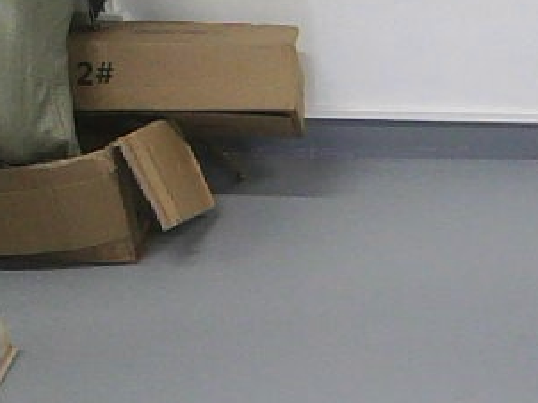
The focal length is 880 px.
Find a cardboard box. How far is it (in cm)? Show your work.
Position in the image: (221, 79)
Opposite edges: (187, 24), (187, 134)
Apparent span = 134 - 24 = 110 px
Actual span: about 26.1 cm
Distance = focal length * actual span / apparent span = 880 * 26.1 / 110 = 208.8 cm
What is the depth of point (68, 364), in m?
1.60
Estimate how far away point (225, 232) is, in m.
2.02
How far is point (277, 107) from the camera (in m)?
1.96
